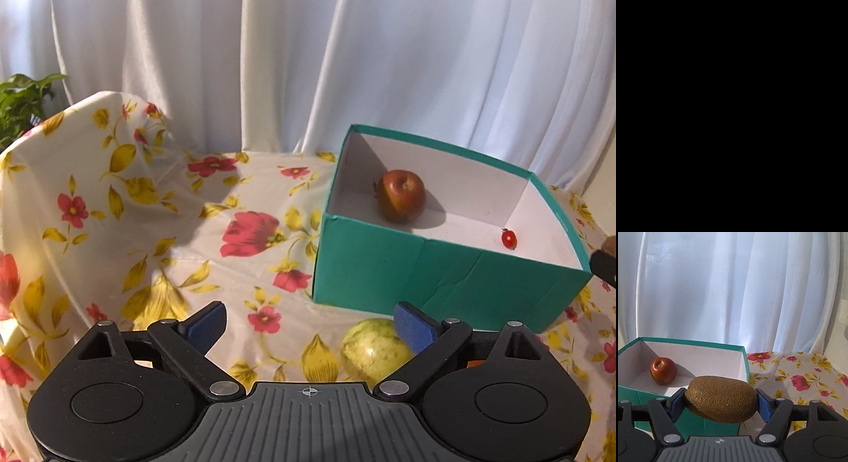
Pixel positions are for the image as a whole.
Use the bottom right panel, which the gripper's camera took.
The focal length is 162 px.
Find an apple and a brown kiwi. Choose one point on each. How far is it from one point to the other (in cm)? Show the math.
Apple: at (663, 370), depth ≈ 37.9 cm
Brown kiwi: at (721, 398), depth ≈ 11.2 cm
Offset in the image plane ≈ 14.0 cm
Depth offset = 37.9 − 11.2 = 26.7 cm
Distance = √(offset in the image plane² + depth offset²) = √(14.0² + 26.7²) = 30.1 cm
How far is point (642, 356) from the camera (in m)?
0.433
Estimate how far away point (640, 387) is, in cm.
37.8
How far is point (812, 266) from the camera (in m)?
0.447
